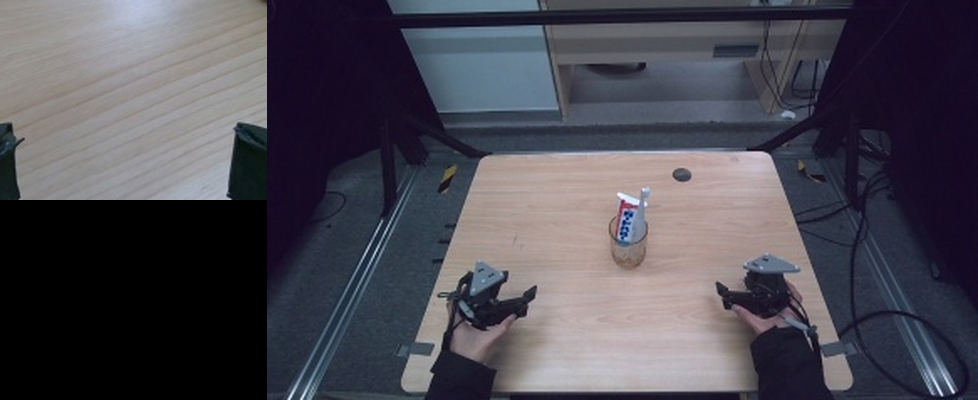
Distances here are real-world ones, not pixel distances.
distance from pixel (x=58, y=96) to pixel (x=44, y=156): 4.0 centimetres
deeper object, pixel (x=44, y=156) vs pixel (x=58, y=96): Pixel (x=58, y=96)
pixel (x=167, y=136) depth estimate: 17.8 centimetres
